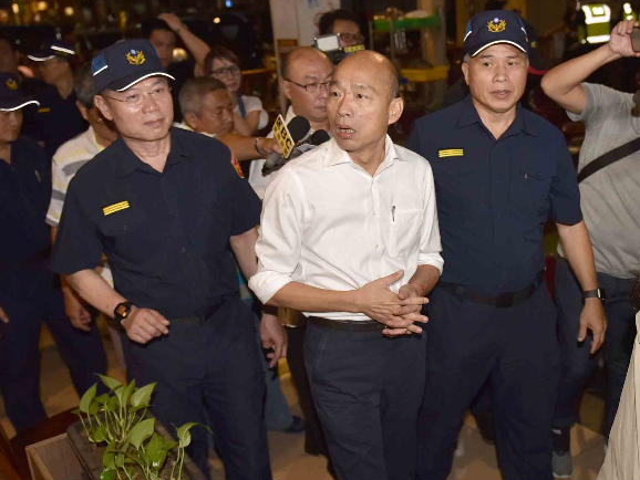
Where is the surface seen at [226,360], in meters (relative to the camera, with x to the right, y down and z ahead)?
(-0.30, 0.40, 2.46)

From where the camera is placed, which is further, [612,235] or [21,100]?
[21,100]

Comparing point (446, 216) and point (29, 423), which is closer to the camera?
point (446, 216)

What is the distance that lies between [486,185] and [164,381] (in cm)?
122

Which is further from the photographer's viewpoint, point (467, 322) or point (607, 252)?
point (607, 252)

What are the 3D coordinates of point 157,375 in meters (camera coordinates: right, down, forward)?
(-0.52, 0.44, 2.43)

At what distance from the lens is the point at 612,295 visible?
282 centimetres

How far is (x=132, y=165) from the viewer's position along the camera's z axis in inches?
93.1

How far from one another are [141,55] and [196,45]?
3.28 meters

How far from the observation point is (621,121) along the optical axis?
2792 mm

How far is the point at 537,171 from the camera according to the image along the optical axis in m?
2.37

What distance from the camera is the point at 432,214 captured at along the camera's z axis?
228 centimetres

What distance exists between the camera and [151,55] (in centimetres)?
245

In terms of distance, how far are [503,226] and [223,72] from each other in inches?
96.1

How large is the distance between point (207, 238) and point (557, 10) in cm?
1488

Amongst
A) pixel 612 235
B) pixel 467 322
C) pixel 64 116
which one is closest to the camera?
pixel 467 322

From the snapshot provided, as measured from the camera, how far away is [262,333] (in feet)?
8.97

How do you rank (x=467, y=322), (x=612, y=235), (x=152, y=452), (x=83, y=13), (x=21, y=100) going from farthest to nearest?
1. (x=83, y=13)
2. (x=21, y=100)
3. (x=612, y=235)
4. (x=467, y=322)
5. (x=152, y=452)

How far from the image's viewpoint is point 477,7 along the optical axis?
16808 millimetres

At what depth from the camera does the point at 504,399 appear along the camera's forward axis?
251cm

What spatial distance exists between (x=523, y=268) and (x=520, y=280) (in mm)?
41

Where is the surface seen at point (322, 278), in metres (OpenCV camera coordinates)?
(0.01, 0.11, 2.15)

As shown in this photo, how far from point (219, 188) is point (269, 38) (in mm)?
14406
